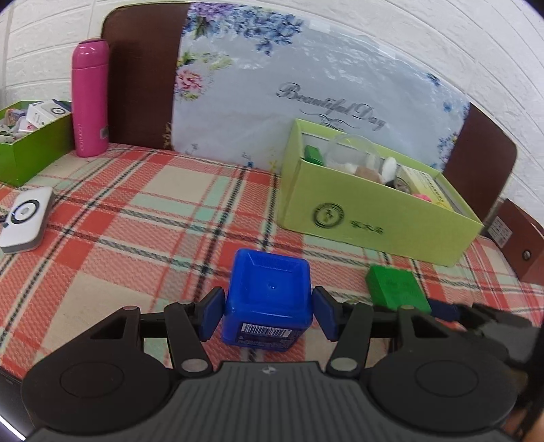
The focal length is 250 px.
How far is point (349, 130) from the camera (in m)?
0.362
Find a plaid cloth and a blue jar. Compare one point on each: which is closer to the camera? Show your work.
Plaid cloth: pixel (148, 229), depth: about 24.0 cm
Blue jar: pixel (269, 298), depth: about 14.3 cm
Depths: 14.3 < 24.0
Closer: blue jar
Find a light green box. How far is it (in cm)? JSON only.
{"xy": [327, 203], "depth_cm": 26.1}
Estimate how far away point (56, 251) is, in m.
0.182
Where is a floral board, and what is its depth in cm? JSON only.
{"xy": [254, 68], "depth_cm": 31.0}
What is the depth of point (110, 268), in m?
0.193
